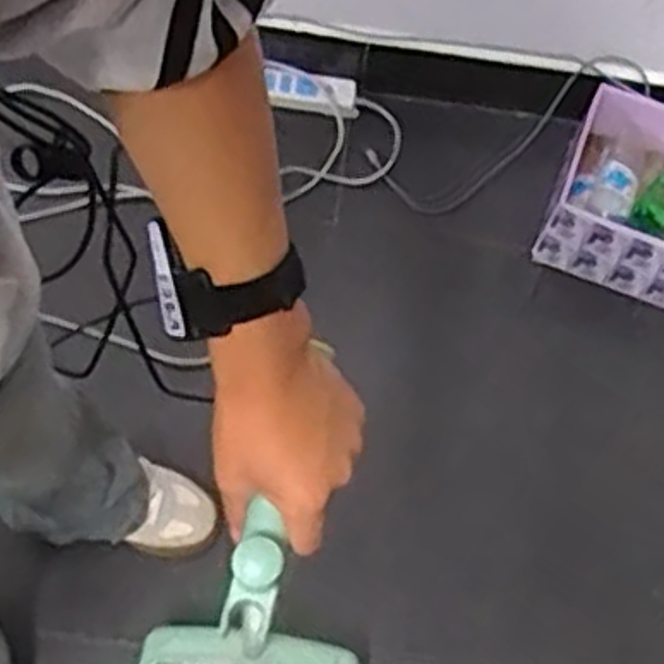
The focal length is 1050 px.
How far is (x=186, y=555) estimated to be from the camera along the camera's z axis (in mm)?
1318

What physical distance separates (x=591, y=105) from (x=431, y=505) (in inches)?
24.94

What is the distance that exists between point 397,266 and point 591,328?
30.1 centimetres

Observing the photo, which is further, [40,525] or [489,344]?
[489,344]

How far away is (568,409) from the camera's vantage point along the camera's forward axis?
4.857 ft

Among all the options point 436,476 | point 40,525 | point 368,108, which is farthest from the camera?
point 368,108

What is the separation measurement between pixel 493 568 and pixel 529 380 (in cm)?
27.9

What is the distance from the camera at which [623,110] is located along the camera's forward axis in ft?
4.918

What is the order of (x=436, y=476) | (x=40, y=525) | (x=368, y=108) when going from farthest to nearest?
(x=368, y=108) → (x=436, y=476) → (x=40, y=525)

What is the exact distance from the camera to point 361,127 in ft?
5.262

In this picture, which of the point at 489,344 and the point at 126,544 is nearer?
the point at 126,544

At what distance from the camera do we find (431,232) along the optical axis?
1.575 m

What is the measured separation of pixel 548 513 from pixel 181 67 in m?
1.127

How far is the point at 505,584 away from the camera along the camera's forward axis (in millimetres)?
1357

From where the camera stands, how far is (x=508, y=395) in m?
1.484

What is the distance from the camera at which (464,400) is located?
1.467 metres

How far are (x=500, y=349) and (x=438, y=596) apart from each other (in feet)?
1.200

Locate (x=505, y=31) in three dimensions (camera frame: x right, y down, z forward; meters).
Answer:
(0.252, -0.437, 1.487)

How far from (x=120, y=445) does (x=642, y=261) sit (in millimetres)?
723

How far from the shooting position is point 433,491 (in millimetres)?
1409

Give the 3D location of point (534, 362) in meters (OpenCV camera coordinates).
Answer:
(0.293, 0.045, 1.506)

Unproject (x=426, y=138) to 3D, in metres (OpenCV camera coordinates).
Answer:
(0.148, -0.305, 1.627)

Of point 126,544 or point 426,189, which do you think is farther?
point 426,189
